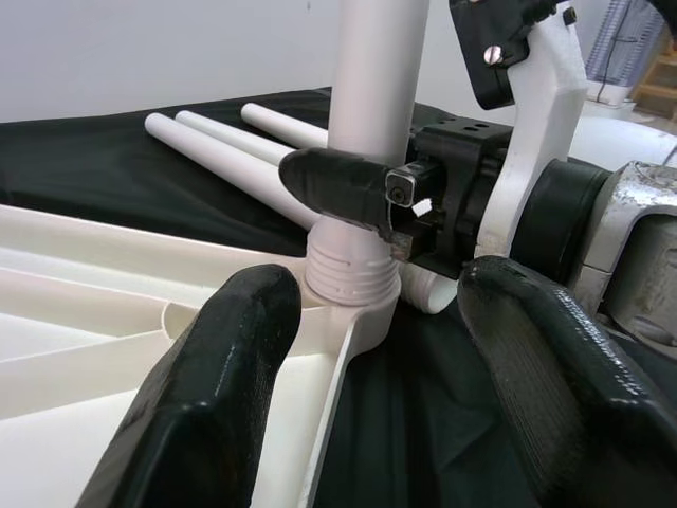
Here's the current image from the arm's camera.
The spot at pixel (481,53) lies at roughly 0.15 m from the camera.
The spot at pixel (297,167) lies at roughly 0.20 m from the camera.
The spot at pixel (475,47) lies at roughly 0.15 m from the camera.
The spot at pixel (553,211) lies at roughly 0.13 m from the camera.
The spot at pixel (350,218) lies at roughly 0.19 m from the camera.
